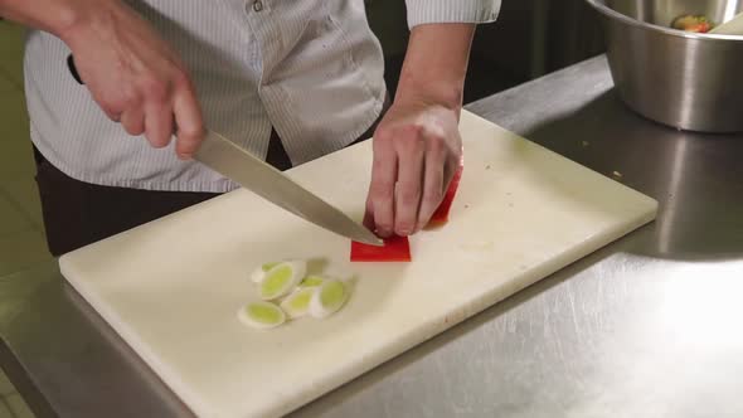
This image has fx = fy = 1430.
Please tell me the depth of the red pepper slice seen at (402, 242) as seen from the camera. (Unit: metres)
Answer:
1.34 meters
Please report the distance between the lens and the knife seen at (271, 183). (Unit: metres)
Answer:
1.31 meters
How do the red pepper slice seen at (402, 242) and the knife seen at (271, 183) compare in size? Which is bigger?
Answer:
the knife
